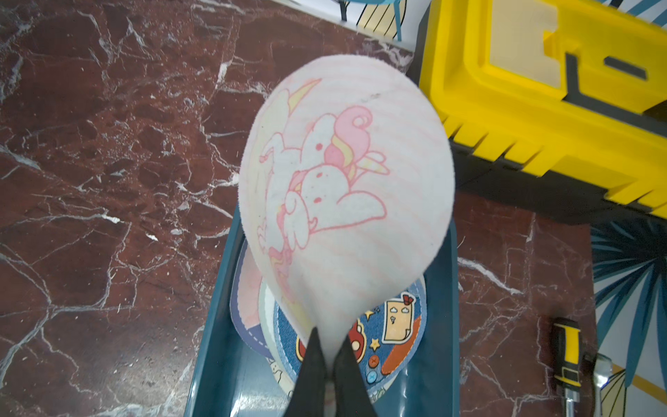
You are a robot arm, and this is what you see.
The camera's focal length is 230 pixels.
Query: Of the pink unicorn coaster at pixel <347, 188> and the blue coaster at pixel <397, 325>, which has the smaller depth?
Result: pink unicorn coaster
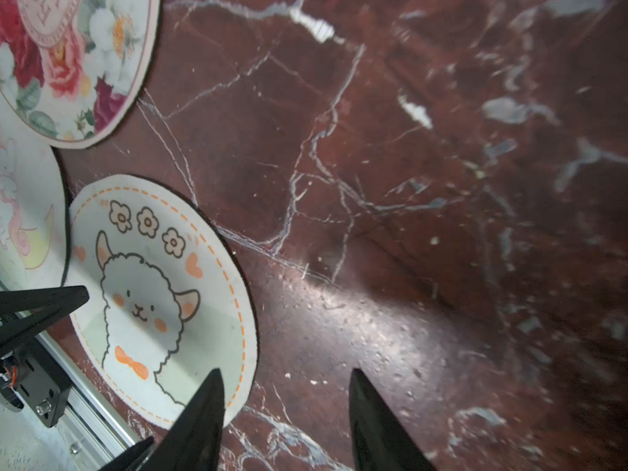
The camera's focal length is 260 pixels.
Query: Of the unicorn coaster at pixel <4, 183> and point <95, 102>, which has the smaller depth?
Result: point <95, 102>
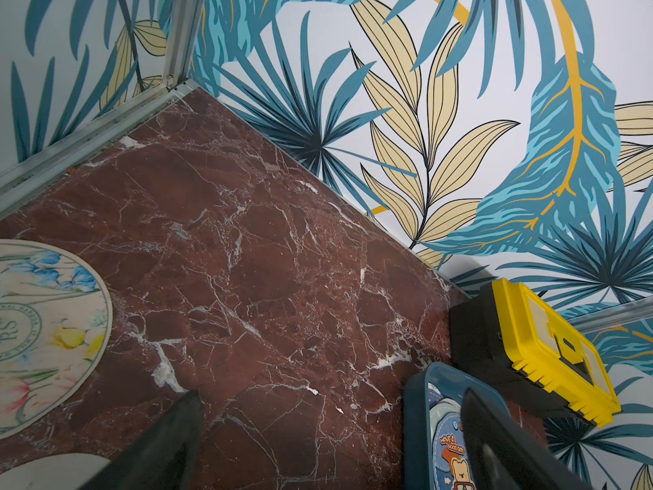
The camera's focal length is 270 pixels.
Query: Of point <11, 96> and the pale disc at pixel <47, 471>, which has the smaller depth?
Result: pale disc at pixel <47, 471>
